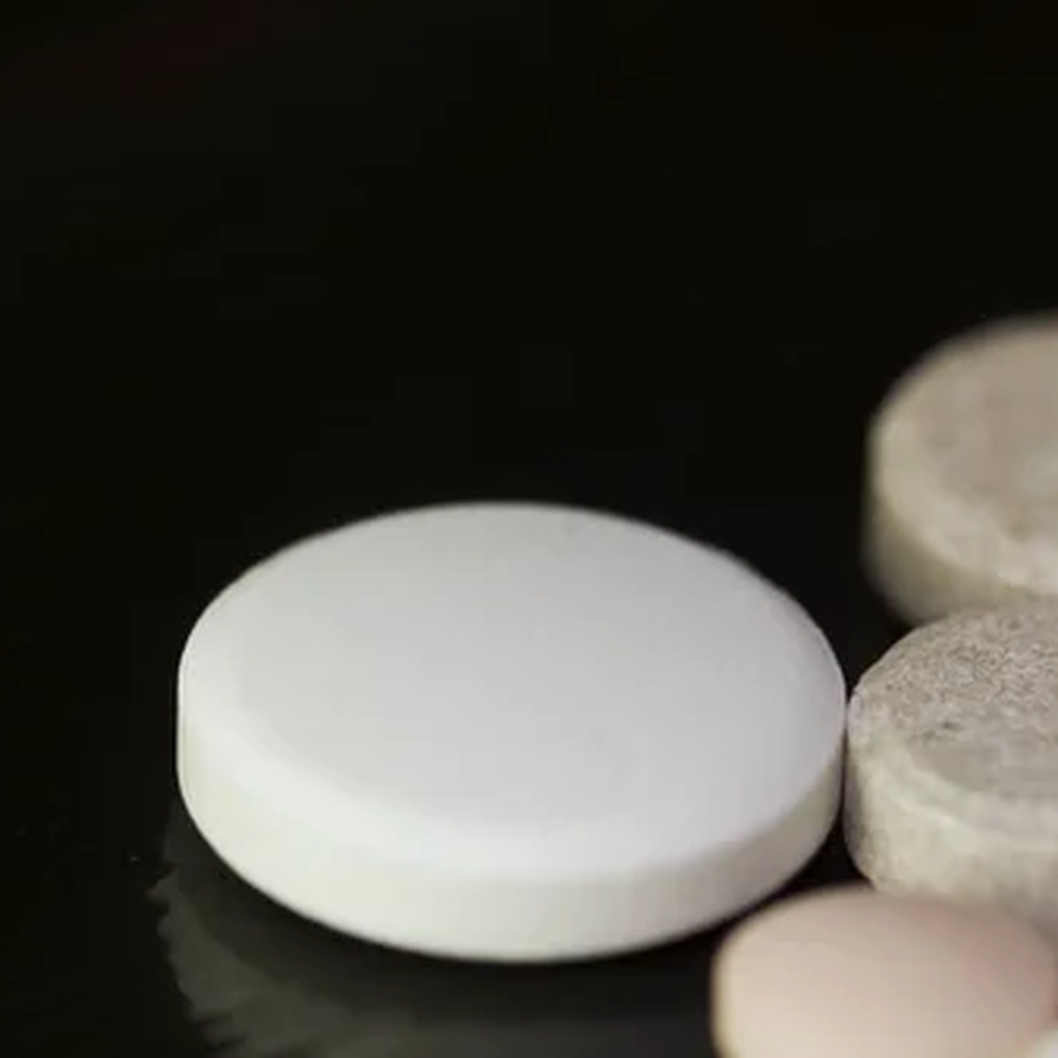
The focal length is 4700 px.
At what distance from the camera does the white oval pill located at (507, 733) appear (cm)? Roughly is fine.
About 9 cm
